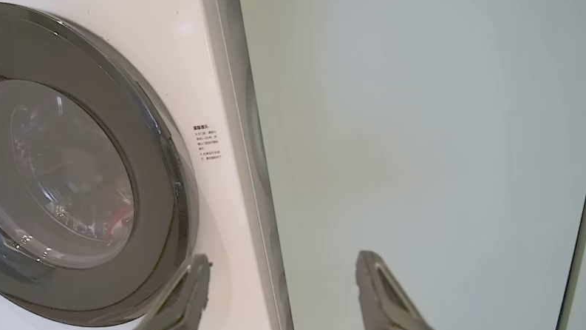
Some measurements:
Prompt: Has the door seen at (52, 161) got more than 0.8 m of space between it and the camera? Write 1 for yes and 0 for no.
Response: 0

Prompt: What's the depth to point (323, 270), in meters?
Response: 0.537 m

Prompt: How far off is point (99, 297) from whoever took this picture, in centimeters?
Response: 55.8 cm

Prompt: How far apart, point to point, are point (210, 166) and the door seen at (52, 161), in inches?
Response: 10.7 in

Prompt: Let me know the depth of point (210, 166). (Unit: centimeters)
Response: 49.3 cm

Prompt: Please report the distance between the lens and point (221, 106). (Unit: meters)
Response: 0.465 m

